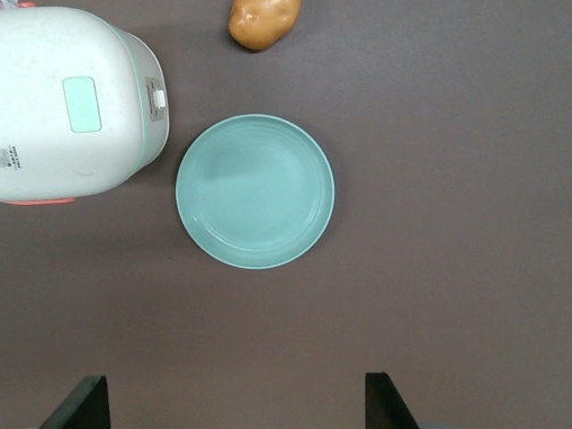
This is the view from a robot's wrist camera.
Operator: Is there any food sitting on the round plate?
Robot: No, the plate is empty.
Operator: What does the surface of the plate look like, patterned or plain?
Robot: The plate is a plain, smooth turquoise with no printed pattern.
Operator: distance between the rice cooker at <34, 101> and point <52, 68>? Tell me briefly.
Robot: Roughly 1.3 inches.
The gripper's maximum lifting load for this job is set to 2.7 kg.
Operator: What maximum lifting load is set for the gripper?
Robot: 2.7 kg
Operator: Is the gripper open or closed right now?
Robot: The gripper is open, with its two dark fingers spread apart.
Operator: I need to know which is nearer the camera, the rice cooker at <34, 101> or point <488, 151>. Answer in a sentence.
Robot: It's the rice cooker at <34, 101>.
